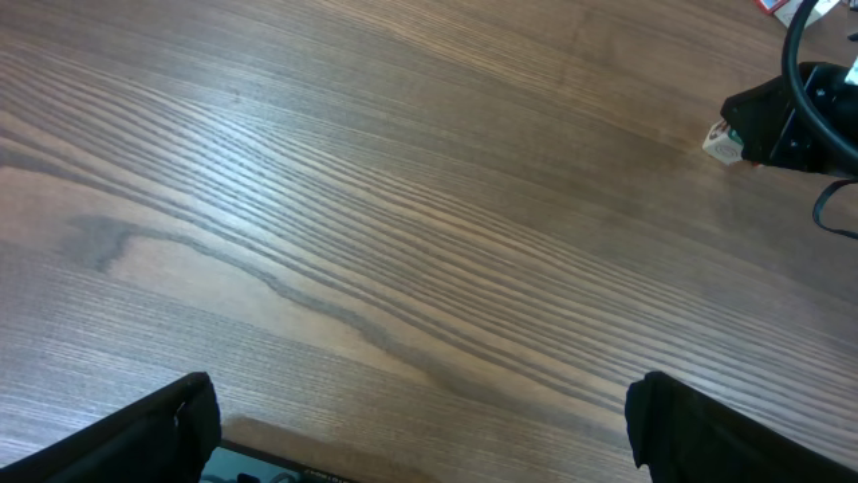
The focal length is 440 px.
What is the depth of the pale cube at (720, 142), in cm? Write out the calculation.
Actual span ≈ 3.7 cm
Edge pixels: (710, 131), (739, 161)
Span in the image = √((739 − 710)² + (161 − 131)²) = 42 px
Depth = focal length × actual span / span in the image = 440 × 3.7 / 42 = 38.8 cm
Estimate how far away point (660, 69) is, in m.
0.409
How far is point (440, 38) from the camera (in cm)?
38.9
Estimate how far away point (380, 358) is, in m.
0.339
